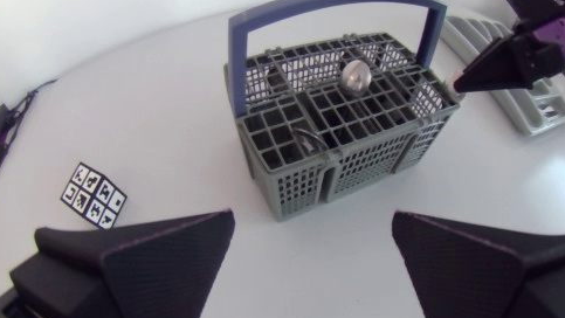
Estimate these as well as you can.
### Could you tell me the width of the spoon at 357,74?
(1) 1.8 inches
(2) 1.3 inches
(2)

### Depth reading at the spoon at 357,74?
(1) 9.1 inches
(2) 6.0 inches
(1)

